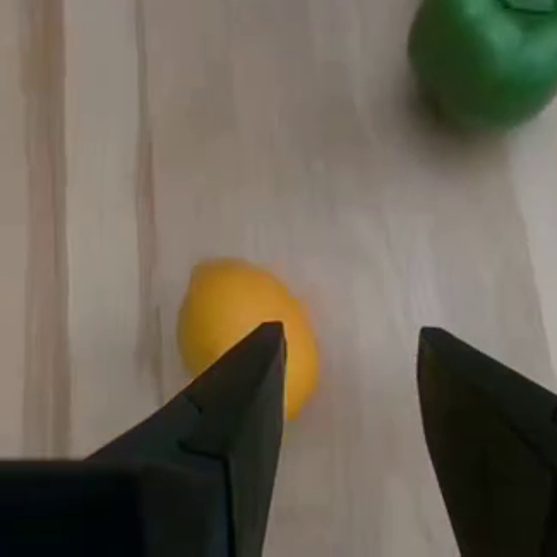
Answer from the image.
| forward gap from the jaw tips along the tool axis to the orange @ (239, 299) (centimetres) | 11.3 |
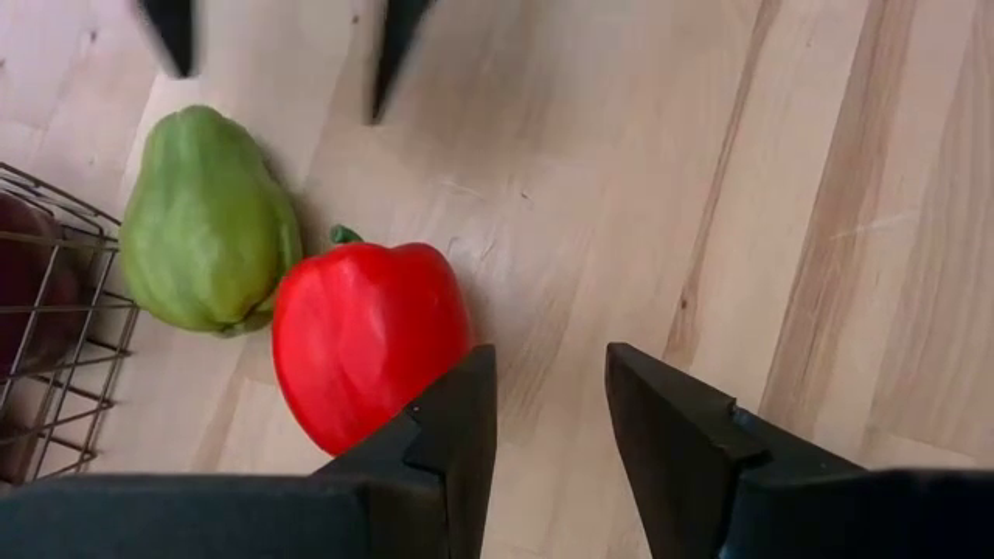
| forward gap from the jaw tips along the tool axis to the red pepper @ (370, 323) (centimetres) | 6.0 |
